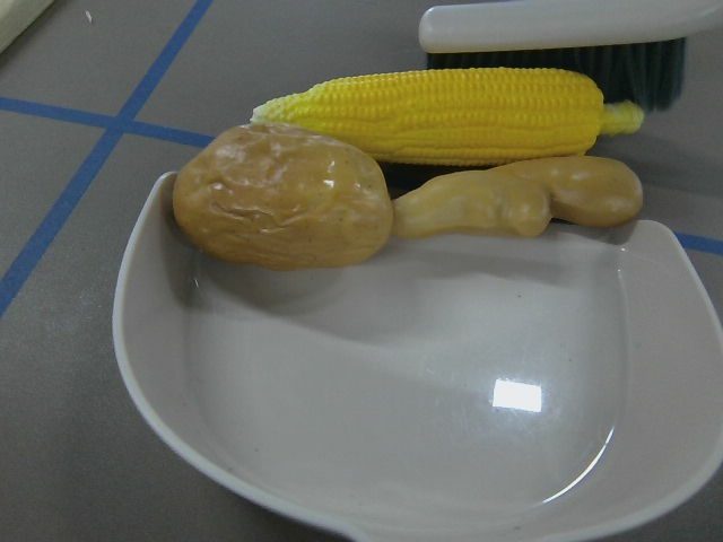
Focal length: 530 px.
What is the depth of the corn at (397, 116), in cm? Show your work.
Actual size ≈ 20.4 cm
Edge pixels: (252, 116), (642, 116)
Size in pixels = 642 - 252 = 390 px
Distance = focal length * actual size / size in pixels = 530 * 20.4 / 390 = 27.7 cm
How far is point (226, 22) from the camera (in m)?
0.352
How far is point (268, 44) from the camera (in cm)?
34.2
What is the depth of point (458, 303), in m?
0.243
